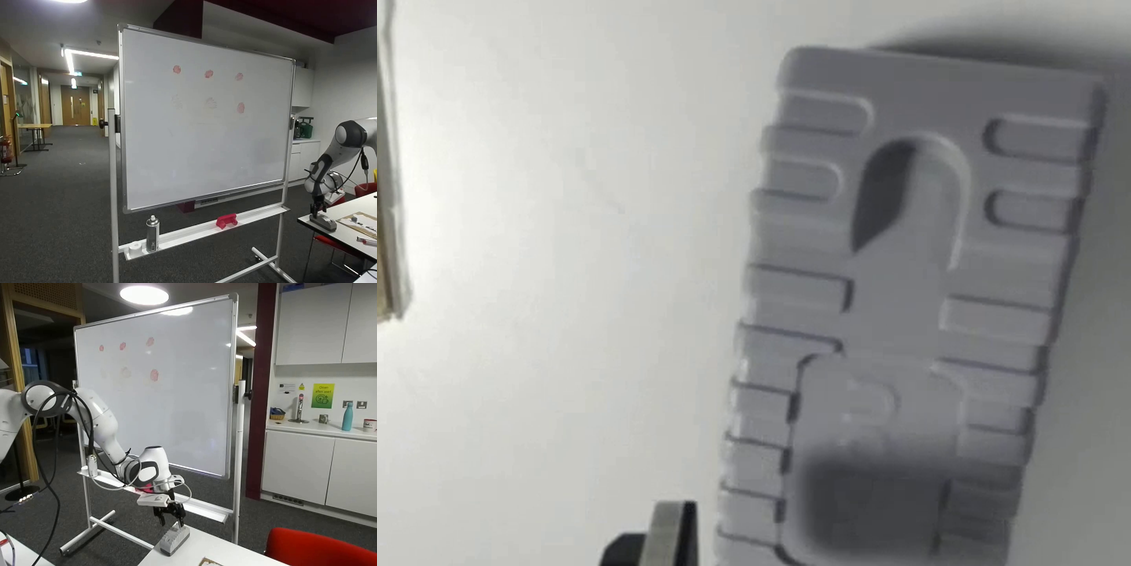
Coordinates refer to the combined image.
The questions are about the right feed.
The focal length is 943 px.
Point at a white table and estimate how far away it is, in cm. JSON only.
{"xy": [563, 382], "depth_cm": 23.8}
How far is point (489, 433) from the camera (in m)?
0.248
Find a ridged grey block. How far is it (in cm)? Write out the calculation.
Pixel: (894, 300)
Endpoints: (738, 351), (1036, 413)
Span in pixels = sqrt((1036 - 738)^2 + (413 - 351)^2) = 304 px
Actual span ≈ 5.1 cm
Depth = focal length * actual span / span in pixels = 943 * 5.1 / 304 = 15.8 cm
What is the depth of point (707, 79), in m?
0.204
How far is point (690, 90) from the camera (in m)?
0.206
